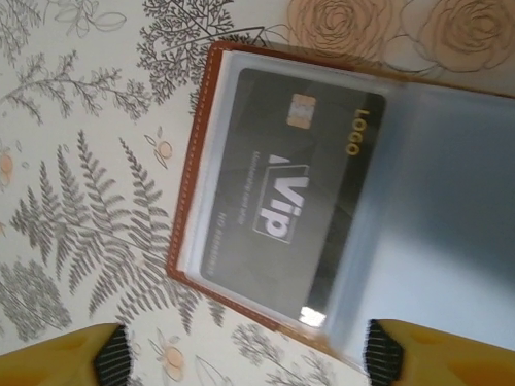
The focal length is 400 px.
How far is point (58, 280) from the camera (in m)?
0.231
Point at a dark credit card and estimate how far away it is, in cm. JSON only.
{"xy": [286, 197], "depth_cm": 14.5}
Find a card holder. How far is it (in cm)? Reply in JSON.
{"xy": [472, 197], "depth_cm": 11.6}
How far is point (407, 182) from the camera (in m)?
0.124
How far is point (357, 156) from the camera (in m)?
0.131
